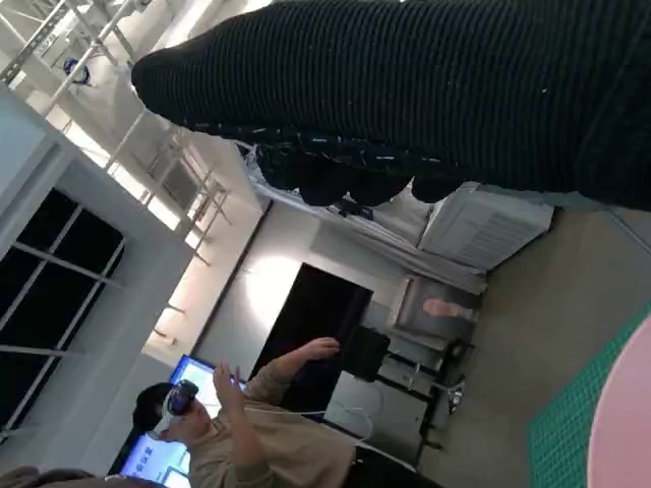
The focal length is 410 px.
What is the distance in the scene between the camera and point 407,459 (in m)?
3.59

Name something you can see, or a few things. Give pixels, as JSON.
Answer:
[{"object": "person", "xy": [245, 432]}]
